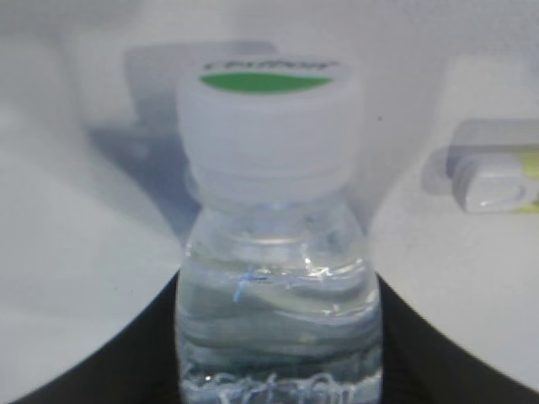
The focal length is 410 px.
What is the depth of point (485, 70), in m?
0.100
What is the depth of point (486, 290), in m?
0.137
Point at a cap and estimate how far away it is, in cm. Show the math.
Pixel: (267, 118)
Edge pixels: (180, 132), (358, 126)
Size in the image = √((358 − 180)² + (132 − 126)²) = 178 px
Real size ≈ 4.7 cm
Distance from the camera = focal length × real size ÷ size in the image = 410 × 4.7 ÷ 178 = 10.8 cm
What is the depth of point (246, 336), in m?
0.096
